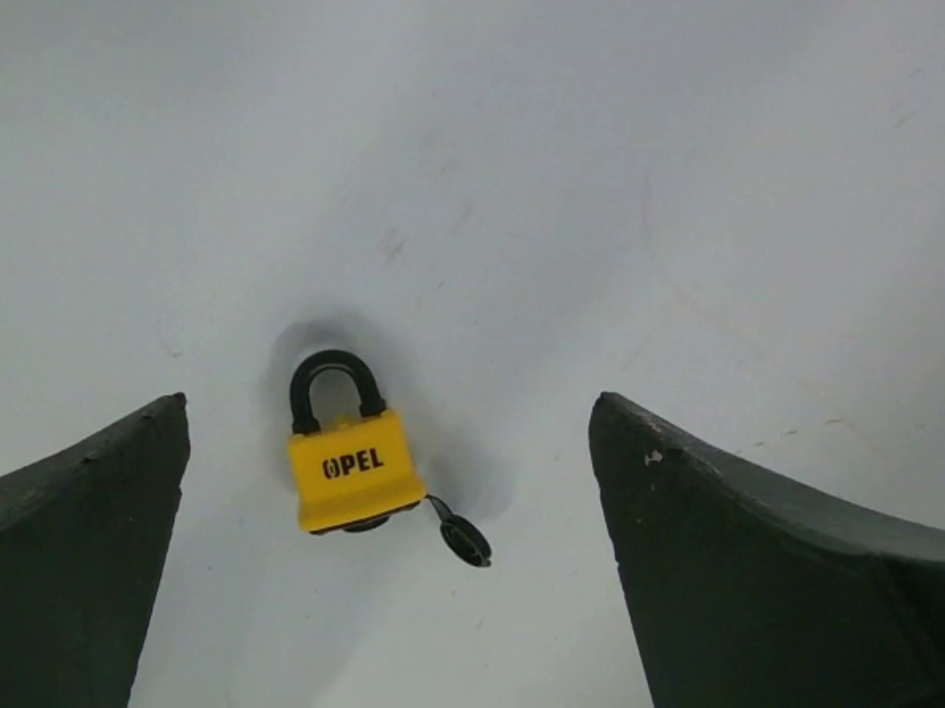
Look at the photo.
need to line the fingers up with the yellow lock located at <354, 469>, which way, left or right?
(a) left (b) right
(a)
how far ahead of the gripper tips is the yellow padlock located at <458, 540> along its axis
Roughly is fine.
1 inch
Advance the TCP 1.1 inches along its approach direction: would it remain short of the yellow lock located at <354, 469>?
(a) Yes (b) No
(a)
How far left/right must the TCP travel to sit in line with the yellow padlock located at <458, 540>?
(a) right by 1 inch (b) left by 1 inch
(a)
